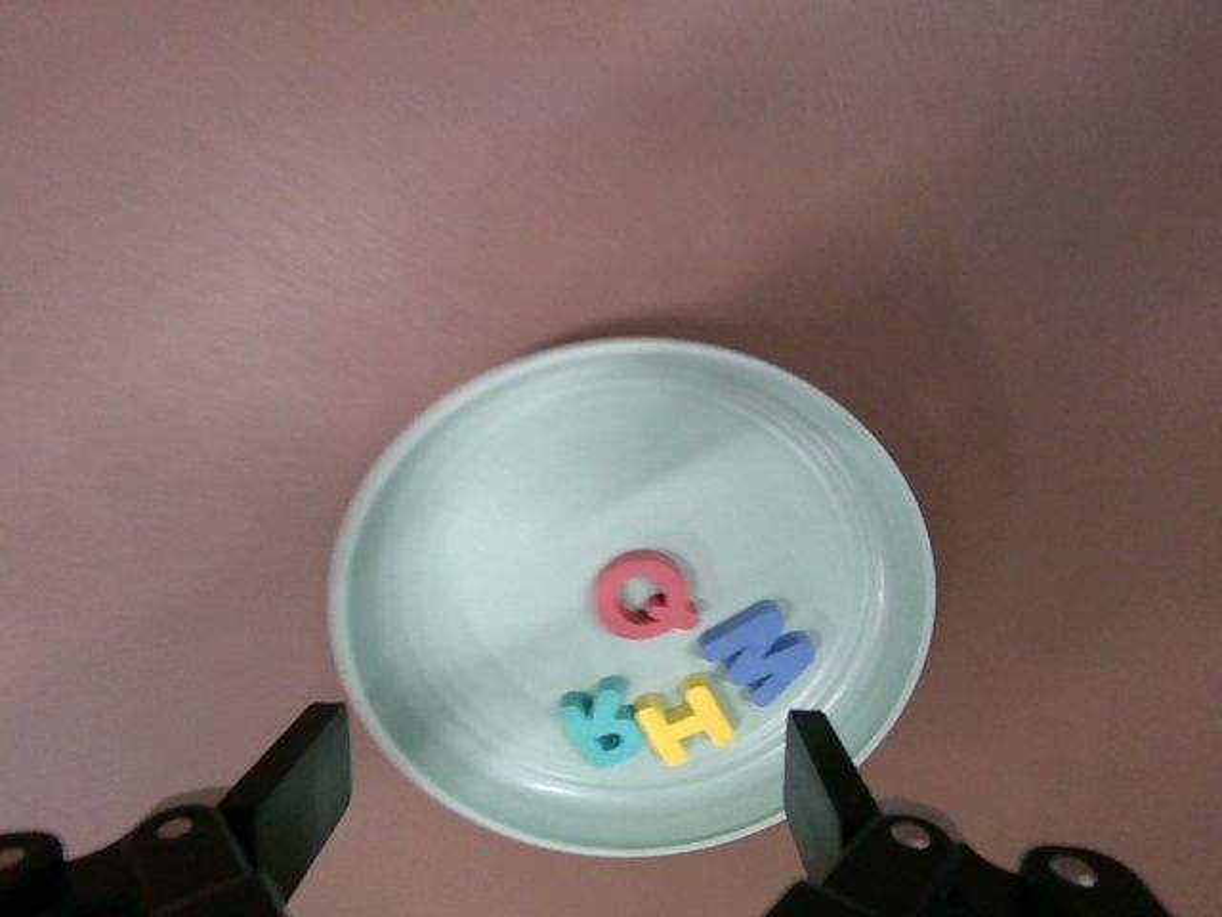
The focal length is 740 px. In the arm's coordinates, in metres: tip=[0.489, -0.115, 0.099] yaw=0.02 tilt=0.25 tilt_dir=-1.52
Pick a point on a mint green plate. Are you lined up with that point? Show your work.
Mint green plate: at (476, 461)
Going straight down, the gripper lands at: (584, 545)
Error right in the image ≈ -0.034 m
Error up in the image ≈ 0.033 m
Image right, in the arm's axes = (cos(yaw), sin(yaw)) = (cos(0.02), sin(0.02)) = (1.000, 0.020)
Image up, in the arm's axes = (-sin(yaw), cos(yaw)) = (-0.020, 1.000)
Move = error right × image right + error up × image up = -0.034 × (1.000, 0.020) + 0.033 × (-0.020, 1.000) = (-0.035, 0.032) m
New position = tip + move = (0.489, -0.115) + (-0.035, 0.032) = (0.454, -0.083) m
Distance to move = √((-0.035)² + 0.032²) = 0.047 m
Lined up (within 0.02 m)? 0.047 ≥ 0.02, so no
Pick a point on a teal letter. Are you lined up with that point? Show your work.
Teal letter: at (602, 725)
Going straight down, the gripper lands at: (584, 545)
Error right in the image ≈ 0.005 m
Error up in the image ≈ -0.073 m
Image right, in the arm's axes = (cos(yaw), sin(yaw)) = (cos(0.02), sin(0.02)) = (1.000, 0.020)
Image up, in the arm's axes = (-sin(yaw), cos(yaw)) = (-0.020, 1.000)
Move = error right × image right + error up × image up = 0.005 × (1.000, 0.020) + (-0.073) × (-0.020, 1.000) = (0.006, -0.073) m
New position = tip + move = (0.489, -0.115) + (0.006, -0.073) = (0.495, -0.188) m
Distance to move = √(0.006² + (-0.073)²) = 0.073 m
Lined up (within 0.02 m)? 0.073 ≥ 0.02, so no
